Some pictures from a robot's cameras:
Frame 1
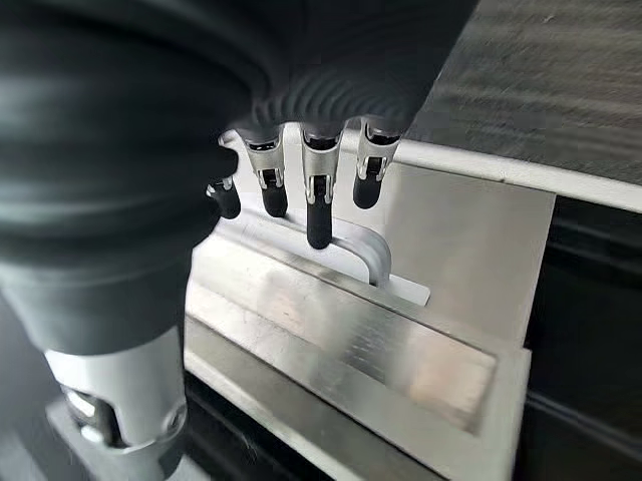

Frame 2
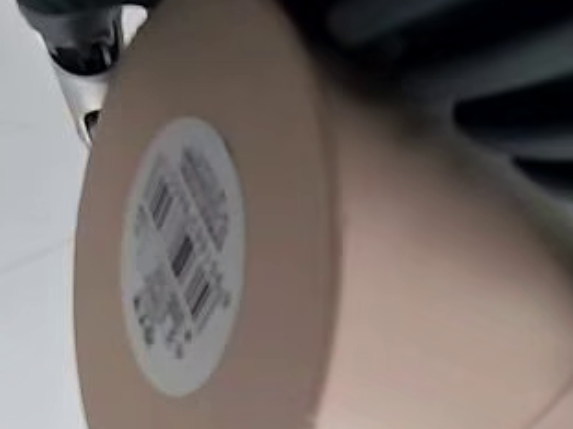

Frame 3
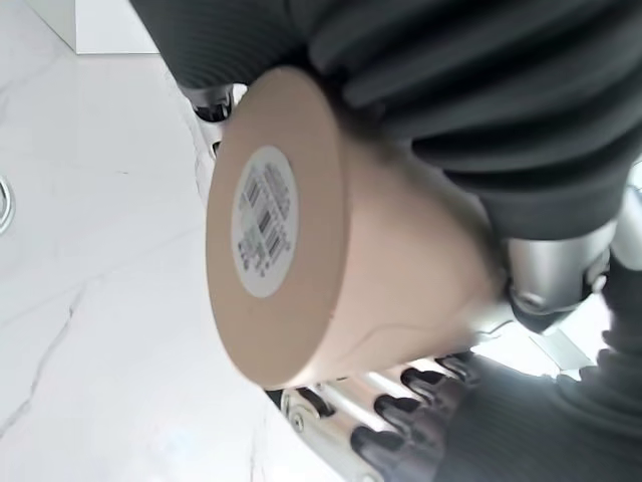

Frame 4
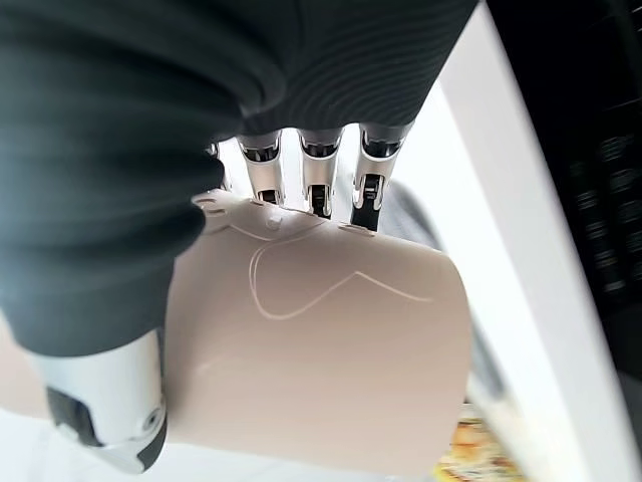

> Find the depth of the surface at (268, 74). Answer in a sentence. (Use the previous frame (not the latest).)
In camera coordinates, the surface at (268, 74) has a depth of 0.078 m.
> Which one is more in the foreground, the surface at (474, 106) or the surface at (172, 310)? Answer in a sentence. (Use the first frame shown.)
In the comparison between the surface at (474, 106) and the surface at (172, 310), the closer to the camera is the surface at (172, 310).
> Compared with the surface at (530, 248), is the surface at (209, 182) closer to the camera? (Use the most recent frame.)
Yep.
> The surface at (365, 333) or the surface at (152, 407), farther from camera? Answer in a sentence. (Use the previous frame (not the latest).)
Between the surface at (365, 333) and the surface at (152, 407), the more distant from the lens is the surface at (152, 407).
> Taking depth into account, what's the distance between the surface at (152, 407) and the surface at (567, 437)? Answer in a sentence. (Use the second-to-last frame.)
The vector from the surface at (152, 407) to the surface at (567, 437) has a length of 0.532 m.
